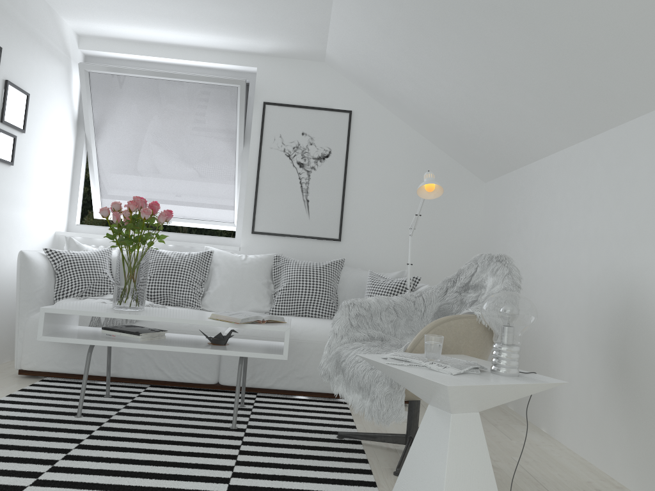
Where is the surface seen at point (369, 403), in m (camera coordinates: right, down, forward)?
(0.17, 0.66, 2.36)

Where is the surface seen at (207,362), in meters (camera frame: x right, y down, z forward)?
(-0.73, 0.71, 3.45)

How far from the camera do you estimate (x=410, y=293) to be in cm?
300

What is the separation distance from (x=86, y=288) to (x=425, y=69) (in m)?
2.61

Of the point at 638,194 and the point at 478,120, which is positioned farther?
the point at 478,120

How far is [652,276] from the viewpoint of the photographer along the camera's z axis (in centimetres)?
237

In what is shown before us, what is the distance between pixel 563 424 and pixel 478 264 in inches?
38.8

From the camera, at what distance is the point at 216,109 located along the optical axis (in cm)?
459

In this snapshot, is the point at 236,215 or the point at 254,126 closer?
the point at 254,126

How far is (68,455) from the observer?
2.23 meters

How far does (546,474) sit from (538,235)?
1.54 meters

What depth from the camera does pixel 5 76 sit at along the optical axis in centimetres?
349

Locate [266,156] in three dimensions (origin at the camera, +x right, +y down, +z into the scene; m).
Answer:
(-0.49, -0.71, 4.57)

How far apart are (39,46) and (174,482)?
10.5 ft

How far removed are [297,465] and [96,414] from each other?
112cm

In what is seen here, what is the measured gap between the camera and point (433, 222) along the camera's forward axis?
15.2ft

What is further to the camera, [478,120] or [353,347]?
[478,120]

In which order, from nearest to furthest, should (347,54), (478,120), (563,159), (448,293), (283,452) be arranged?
(283,452) < (448,293) < (563,159) < (478,120) < (347,54)

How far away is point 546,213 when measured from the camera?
3.45 meters

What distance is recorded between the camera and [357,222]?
15.1 ft

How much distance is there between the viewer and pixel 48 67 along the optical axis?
405cm

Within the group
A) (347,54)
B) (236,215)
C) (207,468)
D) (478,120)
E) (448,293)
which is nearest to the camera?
(207,468)

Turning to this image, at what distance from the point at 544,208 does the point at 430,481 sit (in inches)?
84.5
